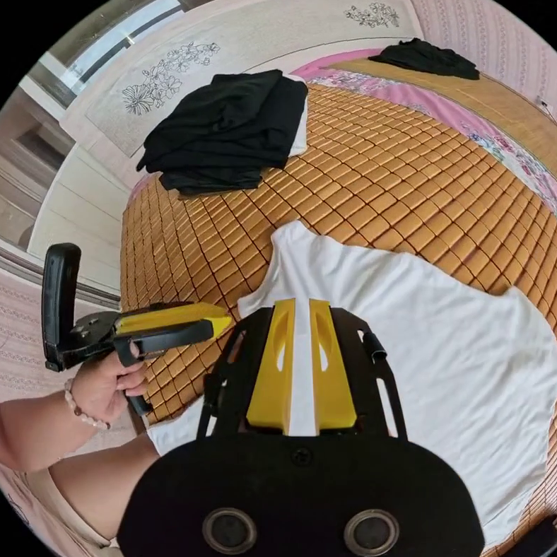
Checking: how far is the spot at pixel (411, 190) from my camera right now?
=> 0.239 meters.
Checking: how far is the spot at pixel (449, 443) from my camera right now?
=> 0.116 meters.
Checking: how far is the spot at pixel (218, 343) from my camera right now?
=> 0.273 meters.
